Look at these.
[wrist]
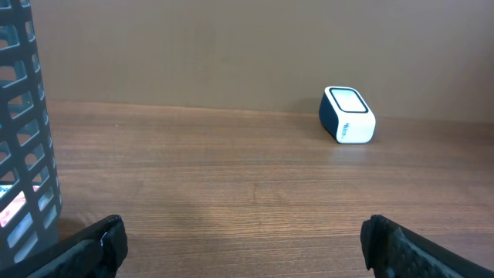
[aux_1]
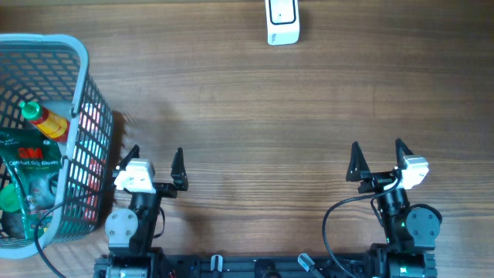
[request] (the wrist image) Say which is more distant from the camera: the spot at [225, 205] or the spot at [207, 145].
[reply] the spot at [207, 145]
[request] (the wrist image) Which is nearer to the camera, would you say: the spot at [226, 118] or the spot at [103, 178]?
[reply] the spot at [103, 178]
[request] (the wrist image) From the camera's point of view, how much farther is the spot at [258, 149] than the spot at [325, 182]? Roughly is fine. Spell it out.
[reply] seven centimetres
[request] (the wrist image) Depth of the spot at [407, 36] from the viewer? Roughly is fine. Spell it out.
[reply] fifty-nine centimetres
